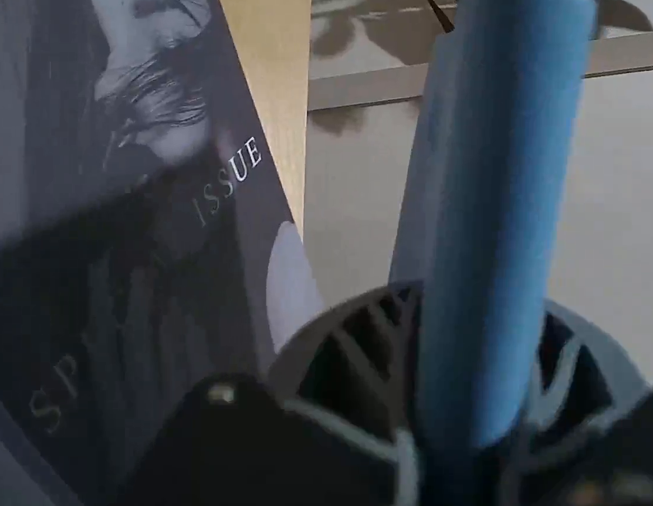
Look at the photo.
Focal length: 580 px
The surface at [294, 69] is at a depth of 0.43 m.
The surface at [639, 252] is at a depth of 1.22 m.
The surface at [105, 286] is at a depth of 0.18 m.
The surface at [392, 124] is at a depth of 1.50 m.
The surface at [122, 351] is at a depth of 0.18 m.
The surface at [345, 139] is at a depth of 1.54 m.
